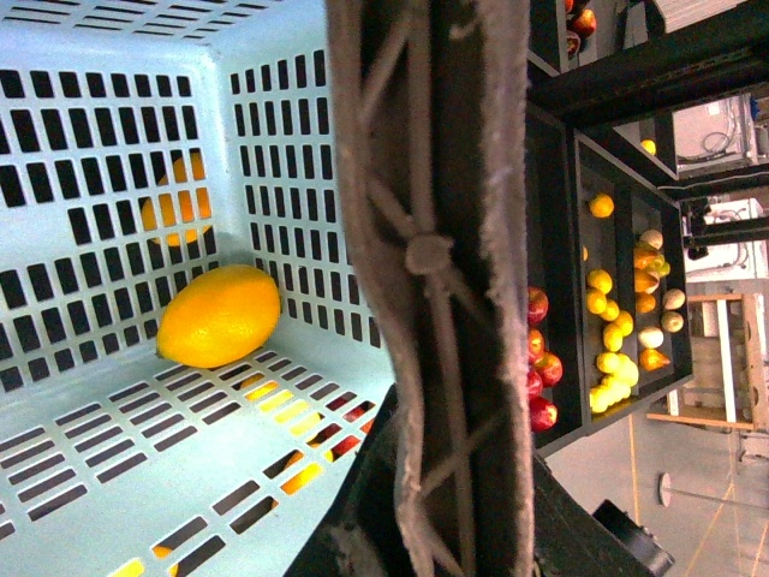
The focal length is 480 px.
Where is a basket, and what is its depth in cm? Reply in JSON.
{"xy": [142, 463], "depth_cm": 25.0}
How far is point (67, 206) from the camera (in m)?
0.269
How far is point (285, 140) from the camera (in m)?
0.287
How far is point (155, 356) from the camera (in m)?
0.329
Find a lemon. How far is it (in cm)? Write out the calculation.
Position in the image: (222, 317)
Opposite edges: (158, 348), (277, 288)
Apparent span = √((277 - 158)² + (348 - 288)²) = 133 px
Physical span ≈ 8.4 cm
Distance = focal length × physical span / apparent span = 480 × 8.4 / 133 = 30.3 cm
